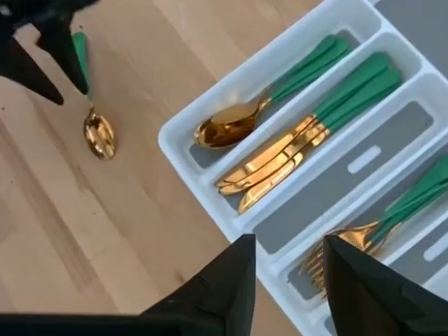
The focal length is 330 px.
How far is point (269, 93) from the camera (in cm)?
36.8
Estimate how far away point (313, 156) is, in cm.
34.2
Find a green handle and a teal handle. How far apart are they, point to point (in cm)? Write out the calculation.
Green handle: at (299, 79), depth ~ 37.0 cm
Teal handle: at (375, 65), depth ~ 36.2 cm
Offset across the image ~ 8.2 cm
Depth offset = 37.0 - 36.2 = 0.8 cm
Distance = sqrt(offset across the image**2 + depth offset**2) = sqrt(8.2**2 + 0.8**2) = 8.2 cm
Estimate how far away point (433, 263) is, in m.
0.335
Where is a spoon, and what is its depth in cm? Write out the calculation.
Location: (228, 127)
Opposite edges: (201, 145), (348, 43)
Span in pixels = sqrt((348 - 201)**2 + (145 - 43)**2) = 179 px
Actual span ~ 20.1 cm
Distance = focal length * actual span / span in pixels = 330 * 20.1 / 179 = 37.1 cm
